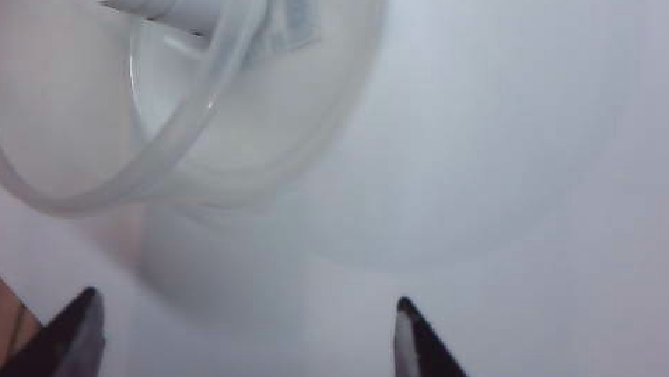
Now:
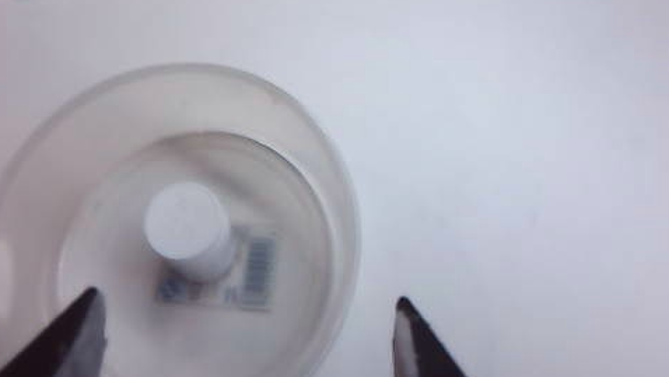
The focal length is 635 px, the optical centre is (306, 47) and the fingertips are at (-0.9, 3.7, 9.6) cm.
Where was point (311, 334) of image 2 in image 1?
[369, 43]
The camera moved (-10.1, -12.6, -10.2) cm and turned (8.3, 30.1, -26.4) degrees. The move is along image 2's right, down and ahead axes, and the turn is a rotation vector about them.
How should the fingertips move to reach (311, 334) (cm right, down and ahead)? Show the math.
In image 1: (369, 43)
Lens distortion: small
With the camera's turn undone = (369, 43) rotated by (-8.3, -30.1, 26.4) degrees = (0, 87)
Parallax in x = 0 - 311 = -311 px
Pixels from centre = 0 - 306 = -306 px
Depth = (focal length * move right - pixels from centre * move ahead) / parallax = (635 * (-10.1) - (-306) * (-10.2)) / (-311) = (-6413.5 - 3121.2) / (-311) = -9534.7 / (-311) = 30.7 cm
Right of the camera = (x - centre x) * depth / focal length = (311 - 306) * 30.7 / 635 = 0.2 cm
Down from the camera = (y - centre y) * depth / focal length = (334 - 47) * 30.7 / 635 = 13.9 cm
Offset = (right, down, depth) - fingertips = (0.2, 13.9, 30.7) - (-0.9, 3.7, 9.6) = (1.1, 10.2, 21.1) cm
Between the fingers? no
